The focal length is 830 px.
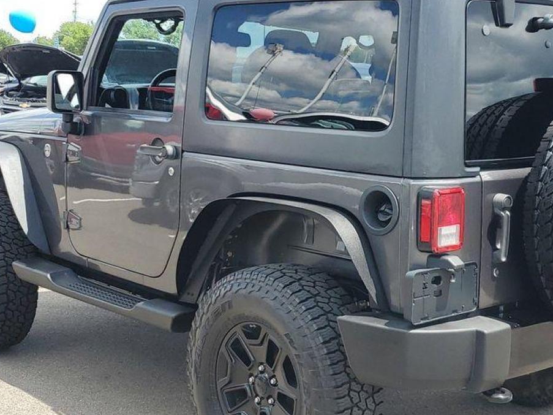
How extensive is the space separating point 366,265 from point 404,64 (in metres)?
0.70

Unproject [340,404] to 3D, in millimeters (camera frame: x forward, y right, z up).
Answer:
(2915, 227, -698)

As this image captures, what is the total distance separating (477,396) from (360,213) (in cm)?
192

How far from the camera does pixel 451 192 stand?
9.10 feet

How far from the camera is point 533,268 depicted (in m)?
2.90

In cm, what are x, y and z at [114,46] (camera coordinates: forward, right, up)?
(435, -83, 82)

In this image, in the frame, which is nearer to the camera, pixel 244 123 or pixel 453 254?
pixel 453 254

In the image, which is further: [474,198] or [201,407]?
[201,407]

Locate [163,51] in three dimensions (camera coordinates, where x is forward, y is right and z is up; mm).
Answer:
(4077, -546, 753)

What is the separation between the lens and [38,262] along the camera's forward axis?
4611 millimetres

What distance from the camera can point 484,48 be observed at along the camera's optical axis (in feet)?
9.69

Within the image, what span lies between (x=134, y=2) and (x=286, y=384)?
212cm

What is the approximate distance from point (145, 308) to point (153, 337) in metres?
1.51

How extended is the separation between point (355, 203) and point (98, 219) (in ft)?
5.77

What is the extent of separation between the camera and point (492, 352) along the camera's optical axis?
2.77 meters

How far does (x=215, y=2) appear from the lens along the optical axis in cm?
363

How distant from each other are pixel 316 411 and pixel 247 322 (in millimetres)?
468

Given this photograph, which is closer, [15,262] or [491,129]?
[491,129]

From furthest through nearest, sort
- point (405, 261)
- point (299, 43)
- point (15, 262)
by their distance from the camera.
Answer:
point (15, 262) → point (299, 43) → point (405, 261)

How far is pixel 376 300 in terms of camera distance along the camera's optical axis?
2862mm

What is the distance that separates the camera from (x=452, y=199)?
9.12ft

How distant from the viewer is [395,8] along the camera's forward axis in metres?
2.90

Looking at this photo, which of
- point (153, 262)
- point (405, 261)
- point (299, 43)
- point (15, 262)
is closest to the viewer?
point (405, 261)
